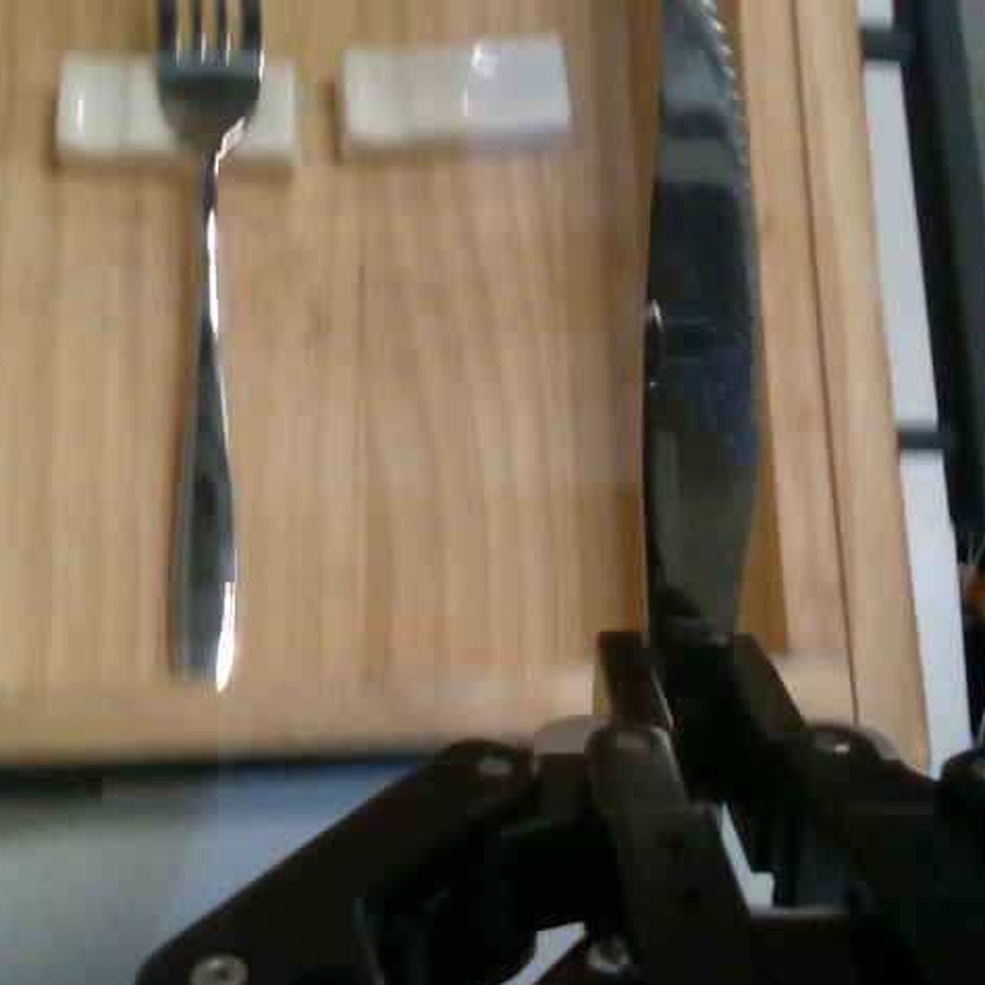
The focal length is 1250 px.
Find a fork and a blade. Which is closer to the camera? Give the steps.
Fork: at (208, 73), depth ≈ 40.1 cm
Blade: at (703, 445), depth ≈ 17.6 cm
Depths: 17.6 < 40.1
Answer: blade
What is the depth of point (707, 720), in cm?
16.8
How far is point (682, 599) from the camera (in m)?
0.18
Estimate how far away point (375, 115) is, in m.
0.41
